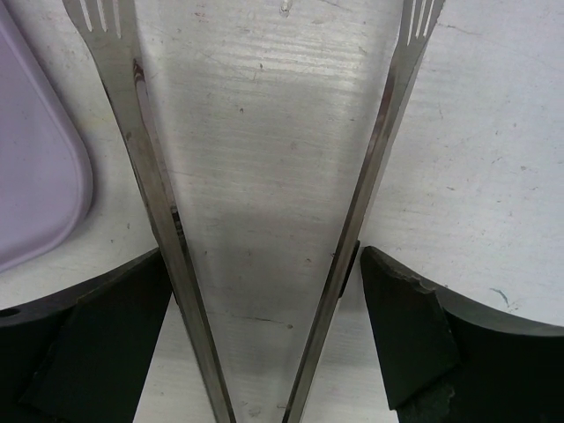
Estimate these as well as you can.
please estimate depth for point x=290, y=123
The camera is 5.3 inches from point x=290, y=123.

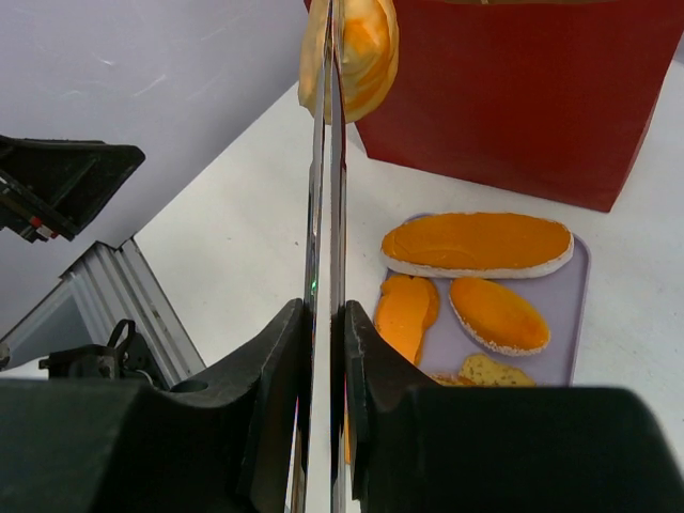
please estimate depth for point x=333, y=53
The camera is 5.8 inches from point x=333, y=53.

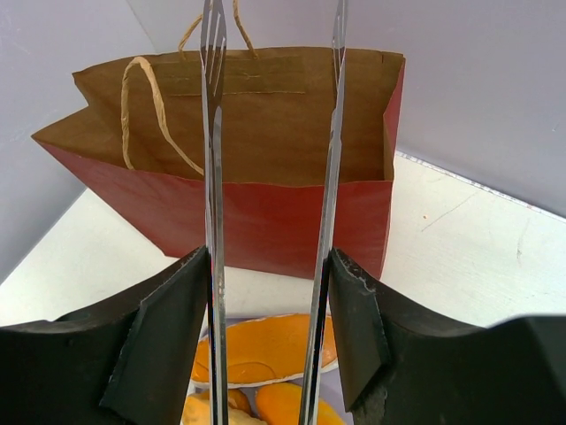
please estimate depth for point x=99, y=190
The camera is 13.8 inches from point x=99, y=190.

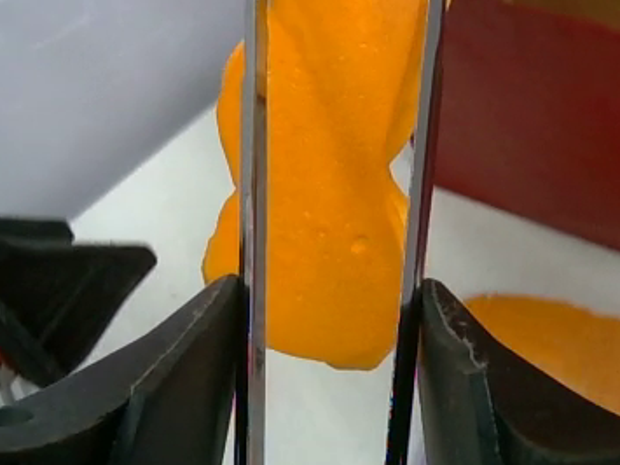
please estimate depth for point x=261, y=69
The camera is 6.4 inches from point x=261, y=69.

